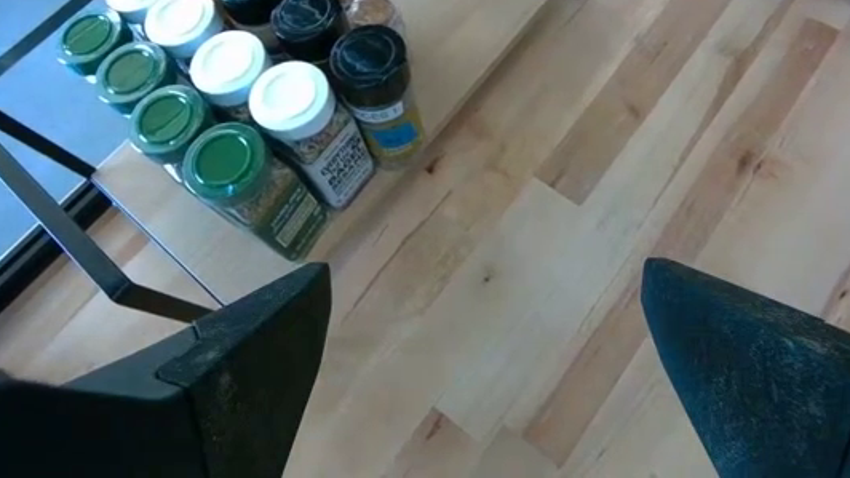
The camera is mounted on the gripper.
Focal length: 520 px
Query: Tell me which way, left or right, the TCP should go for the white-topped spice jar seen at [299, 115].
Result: left
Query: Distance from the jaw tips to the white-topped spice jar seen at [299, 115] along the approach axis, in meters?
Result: 0.175
